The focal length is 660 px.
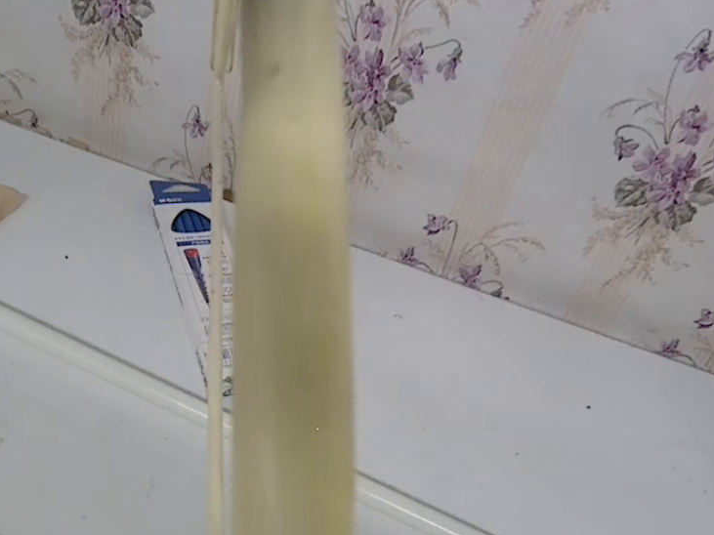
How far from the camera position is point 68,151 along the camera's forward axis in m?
0.550

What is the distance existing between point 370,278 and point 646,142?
21.5cm

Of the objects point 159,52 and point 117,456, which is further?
point 159,52

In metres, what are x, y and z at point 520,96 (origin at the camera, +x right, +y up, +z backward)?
(0.114, 0.111, -0.516)

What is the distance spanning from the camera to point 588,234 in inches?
21.79

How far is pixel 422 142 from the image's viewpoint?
1.781 ft

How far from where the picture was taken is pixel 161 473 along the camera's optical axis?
0.349 meters

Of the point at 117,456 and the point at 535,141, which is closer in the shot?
the point at 117,456

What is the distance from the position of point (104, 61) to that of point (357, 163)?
0.226 m

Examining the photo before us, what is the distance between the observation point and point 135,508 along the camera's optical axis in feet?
1.081

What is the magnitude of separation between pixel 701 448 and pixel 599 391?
0.251 ft

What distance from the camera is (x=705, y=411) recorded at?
0.515 m

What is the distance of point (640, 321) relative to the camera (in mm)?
579

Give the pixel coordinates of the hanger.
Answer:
[411,511]

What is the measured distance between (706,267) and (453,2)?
0.272 m

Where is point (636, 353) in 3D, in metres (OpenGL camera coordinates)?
(0.218, -0.068, -0.546)

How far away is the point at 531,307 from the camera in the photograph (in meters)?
0.590

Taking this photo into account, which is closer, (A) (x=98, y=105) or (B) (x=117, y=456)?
(B) (x=117, y=456)
